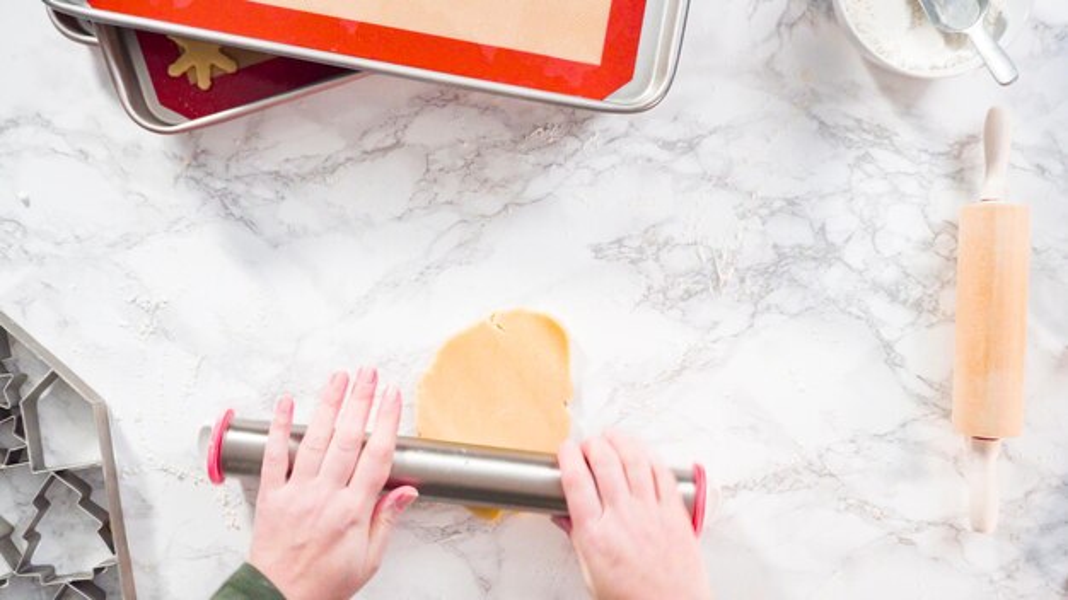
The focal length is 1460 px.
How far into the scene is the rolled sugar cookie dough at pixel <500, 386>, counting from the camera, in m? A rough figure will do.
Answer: 1.3 m
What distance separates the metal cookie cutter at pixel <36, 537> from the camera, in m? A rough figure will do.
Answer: 1.3 m
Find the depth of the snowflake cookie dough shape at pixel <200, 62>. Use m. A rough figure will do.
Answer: 1.3 m
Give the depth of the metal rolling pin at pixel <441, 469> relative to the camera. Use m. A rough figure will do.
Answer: 1.2 m
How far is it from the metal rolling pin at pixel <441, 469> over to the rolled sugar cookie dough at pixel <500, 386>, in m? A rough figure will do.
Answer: 0.1 m
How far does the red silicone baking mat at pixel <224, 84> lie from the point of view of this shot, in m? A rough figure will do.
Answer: 1.3 m
